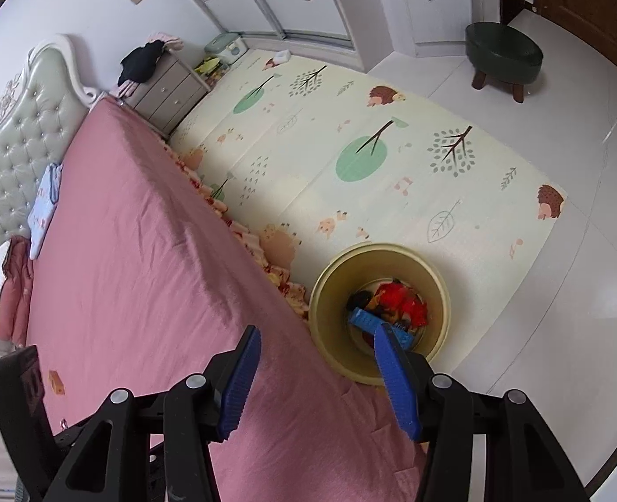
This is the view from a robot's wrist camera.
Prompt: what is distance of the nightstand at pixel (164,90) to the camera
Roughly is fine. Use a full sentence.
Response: The estimated depth of the nightstand at pixel (164,90) from the camera is 1.22m.

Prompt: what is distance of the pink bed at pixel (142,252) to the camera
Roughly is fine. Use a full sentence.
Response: The estimated depth of the pink bed at pixel (142,252) from the camera is 0.45m.

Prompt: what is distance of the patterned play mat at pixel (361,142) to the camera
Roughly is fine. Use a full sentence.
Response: The estimated depth of the patterned play mat at pixel (361,142) from the camera is 0.92m.

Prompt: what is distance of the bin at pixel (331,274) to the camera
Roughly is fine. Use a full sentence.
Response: The estimated depth of the bin at pixel (331,274) from the camera is 0.56m.

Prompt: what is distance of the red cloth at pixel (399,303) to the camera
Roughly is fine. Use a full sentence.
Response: The estimated depth of the red cloth at pixel (399,303) from the camera is 0.70m.

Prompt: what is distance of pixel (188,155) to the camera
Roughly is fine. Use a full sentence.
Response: The estimated depth of pixel (188,155) from the camera is 1.29m.

